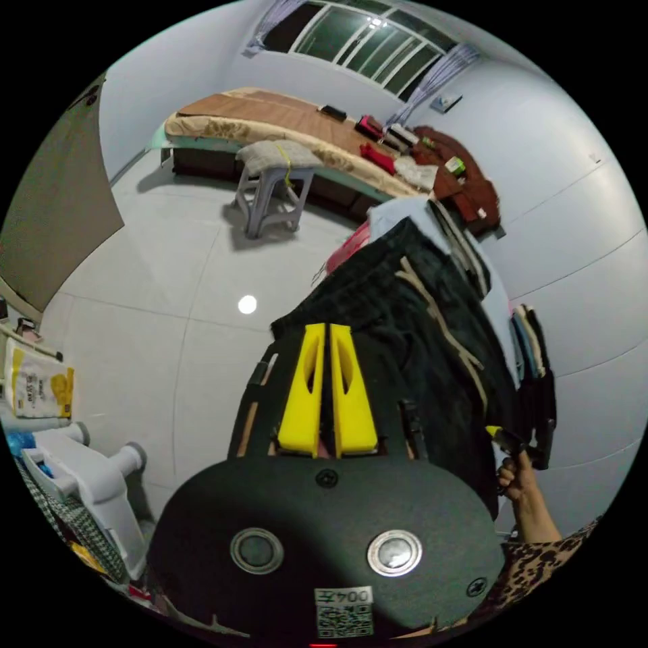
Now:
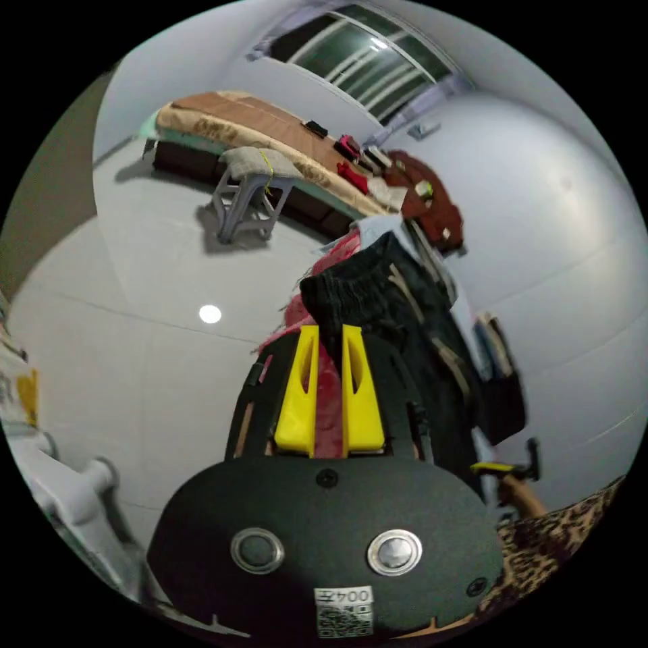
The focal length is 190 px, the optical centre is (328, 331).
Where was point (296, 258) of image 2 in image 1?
[326, 247]
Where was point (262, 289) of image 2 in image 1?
[292, 281]
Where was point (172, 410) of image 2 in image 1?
[204, 401]
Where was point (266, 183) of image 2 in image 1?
[286, 175]
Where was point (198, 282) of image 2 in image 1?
[228, 278]
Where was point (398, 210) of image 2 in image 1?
[430, 190]
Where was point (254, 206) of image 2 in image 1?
[280, 198]
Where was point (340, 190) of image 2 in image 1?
[365, 173]
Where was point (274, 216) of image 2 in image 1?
[299, 207]
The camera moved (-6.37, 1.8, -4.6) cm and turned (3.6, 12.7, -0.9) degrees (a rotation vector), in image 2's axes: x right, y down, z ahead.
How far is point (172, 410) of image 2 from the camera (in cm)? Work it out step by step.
Same point in image 1: (204, 401)
Lens distortion: too large to triangulate
Depth by eye ≈ 69.3 cm
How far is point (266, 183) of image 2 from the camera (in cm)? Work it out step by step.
Same point in image 1: (286, 175)
Lens distortion: too large to triangulate
Depth by eye ≈ 88.7 cm
